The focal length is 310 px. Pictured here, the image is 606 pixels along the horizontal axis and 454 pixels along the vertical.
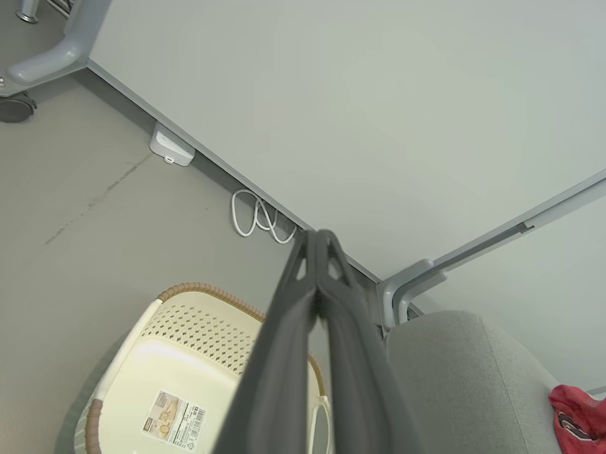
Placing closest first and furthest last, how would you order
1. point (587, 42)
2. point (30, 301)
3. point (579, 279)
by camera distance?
1. point (30, 301)
2. point (587, 42)
3. point (579, 279)

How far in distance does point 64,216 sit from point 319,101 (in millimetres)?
490

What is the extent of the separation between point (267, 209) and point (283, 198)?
10.2 centimetres

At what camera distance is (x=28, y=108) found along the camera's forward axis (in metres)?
0.525

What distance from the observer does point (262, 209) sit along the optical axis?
841mm

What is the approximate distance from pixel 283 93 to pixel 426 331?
585 millimetres

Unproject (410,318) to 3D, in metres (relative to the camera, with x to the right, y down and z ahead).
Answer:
(0.360, 0.306, 1.018)

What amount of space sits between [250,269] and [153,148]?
35.2cm

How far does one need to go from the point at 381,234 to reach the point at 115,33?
72.7cm

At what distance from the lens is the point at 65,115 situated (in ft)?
1.990

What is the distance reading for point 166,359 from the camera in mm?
490

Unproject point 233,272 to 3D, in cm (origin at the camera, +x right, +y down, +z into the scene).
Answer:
(-14.9, 9.7, 68.2)

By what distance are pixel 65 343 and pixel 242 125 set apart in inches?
19.09

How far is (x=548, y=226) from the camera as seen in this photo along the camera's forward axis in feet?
2.416

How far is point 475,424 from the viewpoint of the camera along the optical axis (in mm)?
474

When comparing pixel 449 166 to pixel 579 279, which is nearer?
pixel 449 166

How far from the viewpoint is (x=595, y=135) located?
57.1cm

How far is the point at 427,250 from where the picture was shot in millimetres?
837

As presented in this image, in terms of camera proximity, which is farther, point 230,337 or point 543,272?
point 543,272

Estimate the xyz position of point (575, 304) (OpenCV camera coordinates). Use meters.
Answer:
(0.865, 0.250, 0.905)

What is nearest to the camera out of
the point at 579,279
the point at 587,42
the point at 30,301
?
the point at 30,301

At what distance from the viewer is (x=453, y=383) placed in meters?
0.540

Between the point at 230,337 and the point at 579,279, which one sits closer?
the point at 230,337
